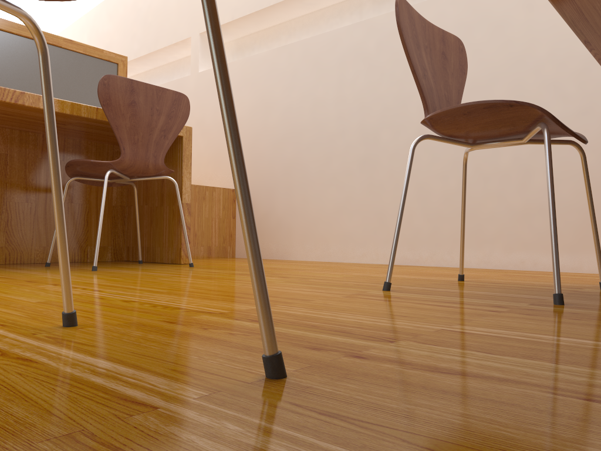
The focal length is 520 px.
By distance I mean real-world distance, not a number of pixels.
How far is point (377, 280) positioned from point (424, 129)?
3.67 ft

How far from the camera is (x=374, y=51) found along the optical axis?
2545 mm

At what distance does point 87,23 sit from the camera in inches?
174

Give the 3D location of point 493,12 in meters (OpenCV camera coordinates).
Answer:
(0.80, -0.89, 2.17)

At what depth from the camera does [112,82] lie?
182 cm

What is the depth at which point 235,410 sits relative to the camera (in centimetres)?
34

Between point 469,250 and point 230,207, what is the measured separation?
148 centimetres

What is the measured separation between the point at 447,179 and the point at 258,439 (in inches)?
83.6

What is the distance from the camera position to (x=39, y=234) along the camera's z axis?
2236mm

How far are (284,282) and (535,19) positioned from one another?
1.54 meters

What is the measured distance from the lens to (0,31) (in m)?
2.17

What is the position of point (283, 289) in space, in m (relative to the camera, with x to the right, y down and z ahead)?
(-0.04, 0.15, 1.19)

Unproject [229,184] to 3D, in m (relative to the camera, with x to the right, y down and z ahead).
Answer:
(-0.44, -0.25, 3.21)

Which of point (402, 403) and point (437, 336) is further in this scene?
point (437, 336)

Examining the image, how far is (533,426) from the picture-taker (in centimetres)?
32

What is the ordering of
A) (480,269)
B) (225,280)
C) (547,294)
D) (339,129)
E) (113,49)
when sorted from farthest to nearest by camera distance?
(113,49) → (339,129) → (480,269) → (225,280) → (547,294)

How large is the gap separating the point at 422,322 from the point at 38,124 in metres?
1.88

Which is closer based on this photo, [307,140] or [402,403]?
[402,403]

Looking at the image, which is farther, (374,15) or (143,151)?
(374,15)

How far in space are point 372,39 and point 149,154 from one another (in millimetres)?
1274

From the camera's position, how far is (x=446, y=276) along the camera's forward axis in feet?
5.42

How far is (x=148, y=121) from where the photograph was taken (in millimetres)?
1938

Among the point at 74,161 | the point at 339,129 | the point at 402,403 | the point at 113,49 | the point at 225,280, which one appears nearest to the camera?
the point at 402,403
